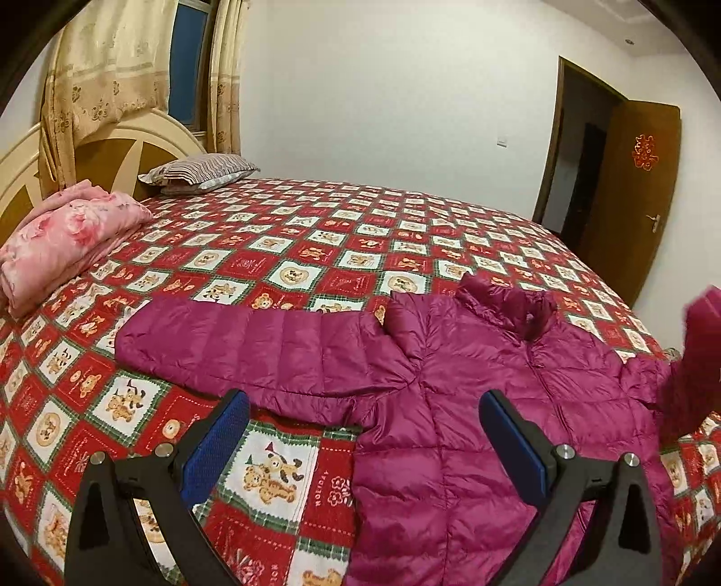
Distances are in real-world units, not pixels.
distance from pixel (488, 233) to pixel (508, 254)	6.9 inches
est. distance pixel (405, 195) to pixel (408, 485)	46.2 inches
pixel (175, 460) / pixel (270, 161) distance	93.2 inches
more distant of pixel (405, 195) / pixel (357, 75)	Pixel (357, 75)
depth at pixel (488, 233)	33.0 inches
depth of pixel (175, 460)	2.3 inches
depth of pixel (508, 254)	27.3 inches
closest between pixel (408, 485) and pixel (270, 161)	Pixel (408, 485)
